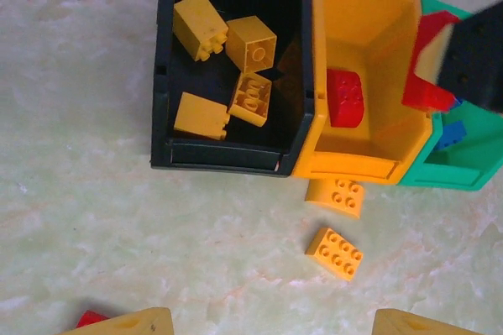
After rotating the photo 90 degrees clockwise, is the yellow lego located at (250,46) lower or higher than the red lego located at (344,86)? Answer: higher
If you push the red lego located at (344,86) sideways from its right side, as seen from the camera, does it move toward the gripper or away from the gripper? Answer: toward the gripper
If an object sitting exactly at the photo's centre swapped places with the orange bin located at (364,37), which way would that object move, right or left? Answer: right
